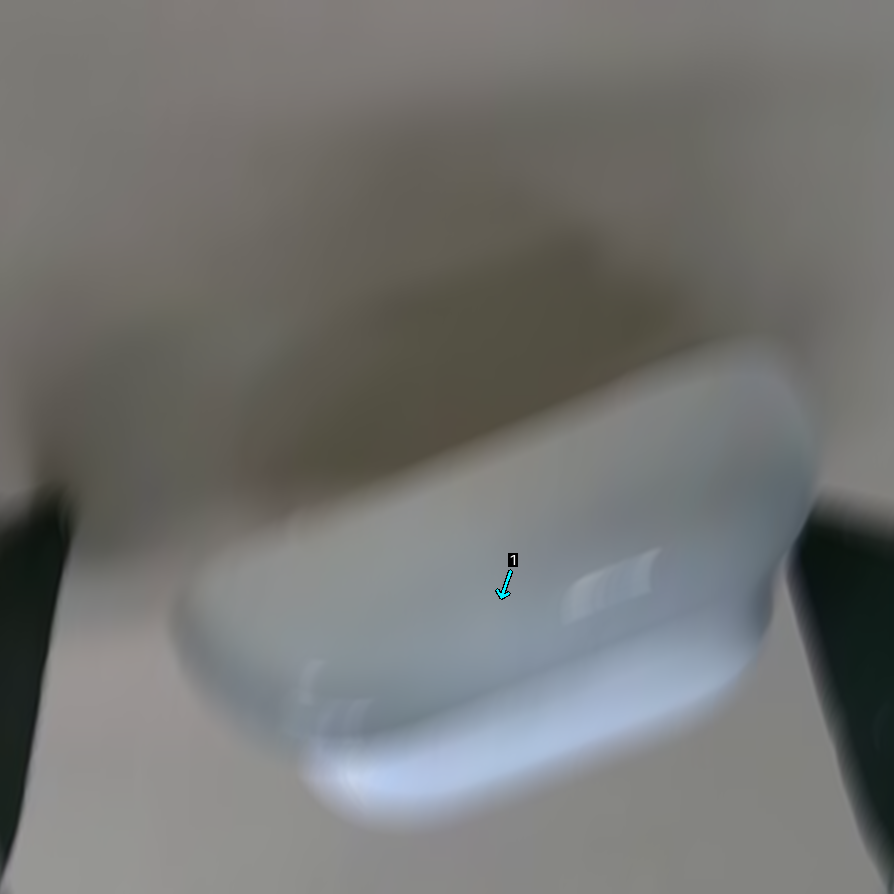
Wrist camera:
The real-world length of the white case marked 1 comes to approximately 4.8 cm.
